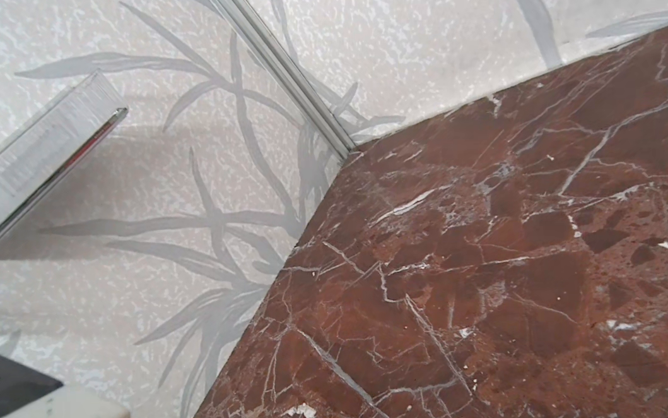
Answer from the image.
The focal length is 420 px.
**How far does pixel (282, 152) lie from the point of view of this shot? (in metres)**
0.81 m

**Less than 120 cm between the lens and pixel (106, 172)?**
Yes

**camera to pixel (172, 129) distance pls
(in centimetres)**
68 cm

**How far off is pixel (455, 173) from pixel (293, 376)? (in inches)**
12 in

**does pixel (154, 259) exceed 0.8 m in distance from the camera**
No

